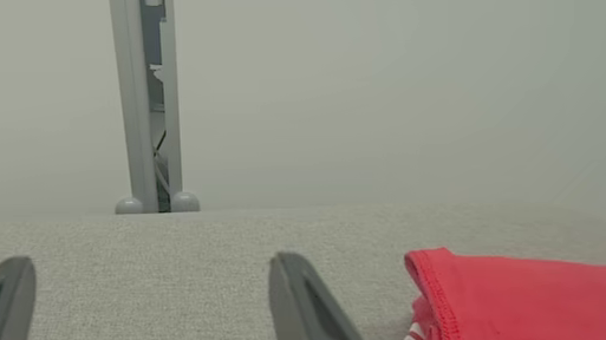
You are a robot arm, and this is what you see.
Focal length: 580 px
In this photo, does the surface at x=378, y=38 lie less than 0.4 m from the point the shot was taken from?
no
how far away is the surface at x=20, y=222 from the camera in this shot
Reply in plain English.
Maybe 0.452 m.
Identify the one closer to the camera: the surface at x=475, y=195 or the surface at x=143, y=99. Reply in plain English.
The surface at x=143, y=99 is the nearer one.
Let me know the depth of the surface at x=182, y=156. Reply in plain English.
I'd say 0.781 m.
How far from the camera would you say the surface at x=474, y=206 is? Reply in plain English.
Its depth is about 0.528 m.
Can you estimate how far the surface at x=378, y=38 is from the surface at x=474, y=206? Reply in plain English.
Somewhere around 0.305 m.
